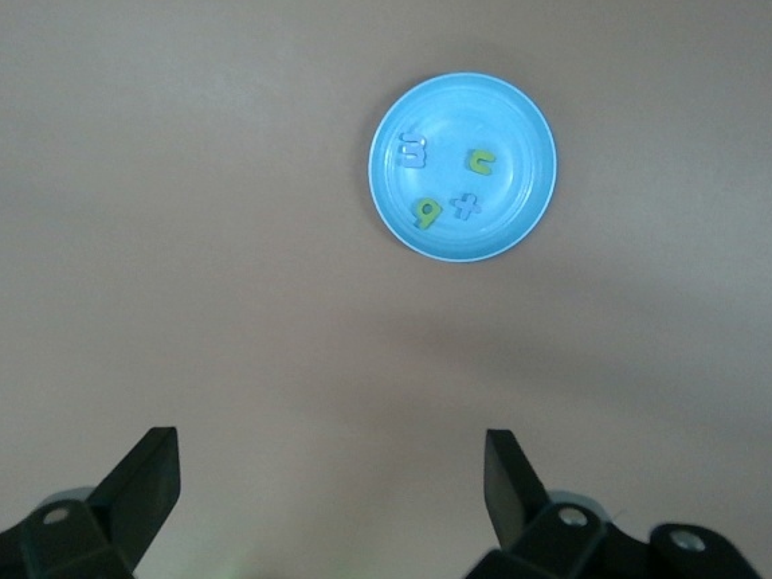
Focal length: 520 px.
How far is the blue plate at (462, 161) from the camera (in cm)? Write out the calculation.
Physical size ≈ 19.9 cm
Edge pixels: (462, 73), (462, 261)
Size in the image = 261 − 73 = 188 px
Distance from the camera = focal length × physical size / size in the image = 520 × 19.9 / 188 = 55.0 cm
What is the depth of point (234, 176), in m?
0.59
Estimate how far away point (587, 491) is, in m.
0.65
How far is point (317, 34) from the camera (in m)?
0.56
